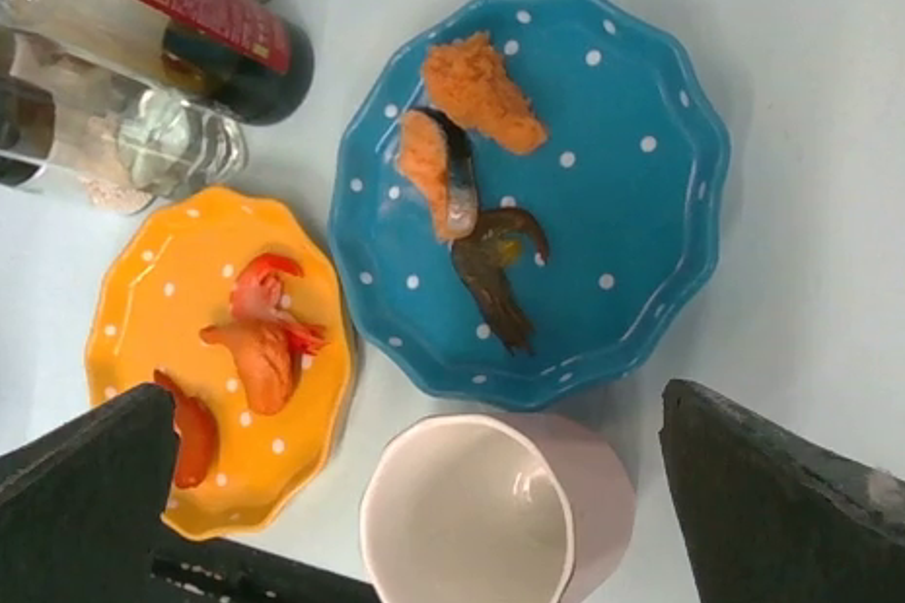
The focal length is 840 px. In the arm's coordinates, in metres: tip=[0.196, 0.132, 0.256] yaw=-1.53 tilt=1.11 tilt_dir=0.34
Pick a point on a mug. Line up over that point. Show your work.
Mug: pixel (501, 493)
Going straight down, the gripper lands at: (706, 416)
Offset right in the image ~ -0.086 m
Offset up in the image ~ -0.034 m
Image right, in the arm's axes = (cos(yaw), sin(yaw)) = (cos(-1.53), sin(-1.53)) = (0.041, -0.999)
Image up, in the arm's axes = (-sin(yaw), cos(yaw)) = (0.999, 0.041)
Move = offset right * image right + offset up * image up = -0.086 * (0.041, -0.999) + (-0.034) * (0.999, 0.041) = (-0.037, 0.085) m
New position = tip + move = (0.196, 0.132) + (-0.037, 0.085) = (0.159, 0.217) m
Distance to move = sqrt((-0.037)**2 + 0.085**2) = 0.093 m
Lined up to begin with (within 0.02 m)? 0.093 >= 0.02, so no
